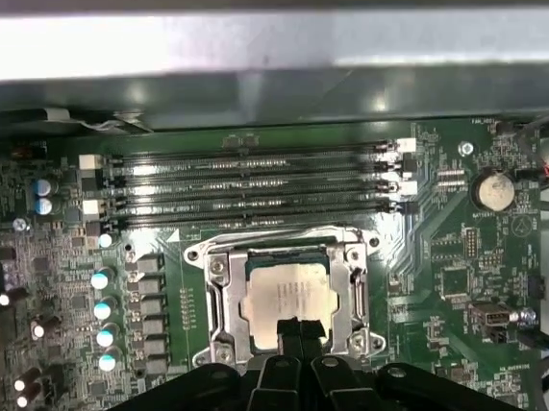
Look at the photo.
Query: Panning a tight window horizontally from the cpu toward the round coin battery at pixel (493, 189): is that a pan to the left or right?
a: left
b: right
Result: b: right
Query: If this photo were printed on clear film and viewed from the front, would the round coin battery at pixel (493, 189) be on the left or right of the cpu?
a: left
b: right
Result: b: right
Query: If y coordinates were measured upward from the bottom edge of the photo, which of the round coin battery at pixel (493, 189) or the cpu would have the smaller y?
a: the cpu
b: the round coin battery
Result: a: the cpu
